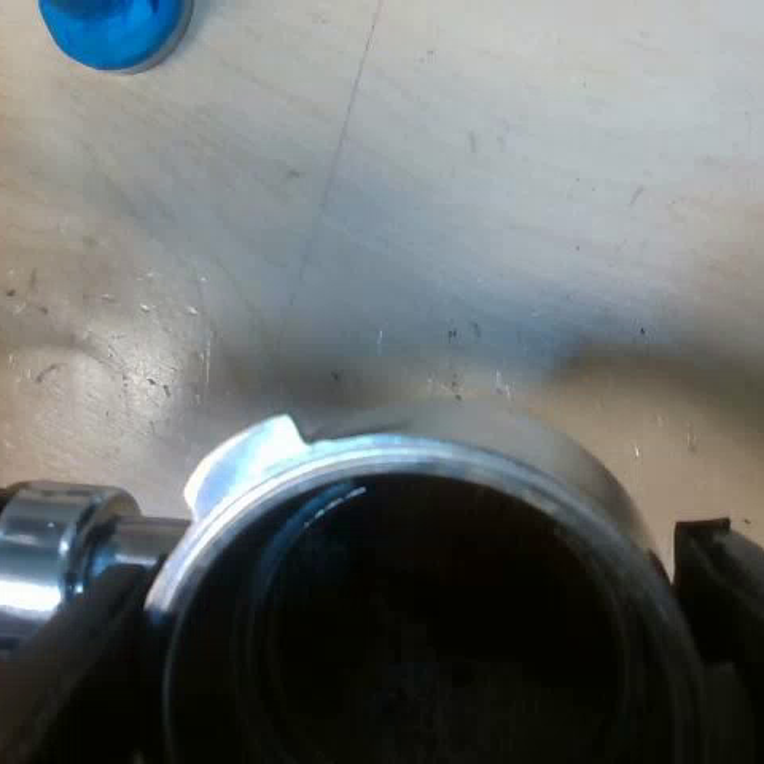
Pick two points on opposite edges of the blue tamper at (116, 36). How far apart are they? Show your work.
True size ≈ 4.2 cm
Edge pixels: (51, 36), (183, 36)
Size in pixels = 183 - 51 = 132 px
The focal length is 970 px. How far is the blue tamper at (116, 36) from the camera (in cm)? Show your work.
Depth = focal length * true size / size in pixels = 970 * 4.2 / 132 = 30.9 cm
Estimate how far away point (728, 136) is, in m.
0.274
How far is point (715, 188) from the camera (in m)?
0.276
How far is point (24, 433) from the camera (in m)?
0.342
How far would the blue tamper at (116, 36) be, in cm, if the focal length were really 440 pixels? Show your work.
Depth = focal length * true size / size in pixels = 440 * 4.2 / 132 = 14.0 cm
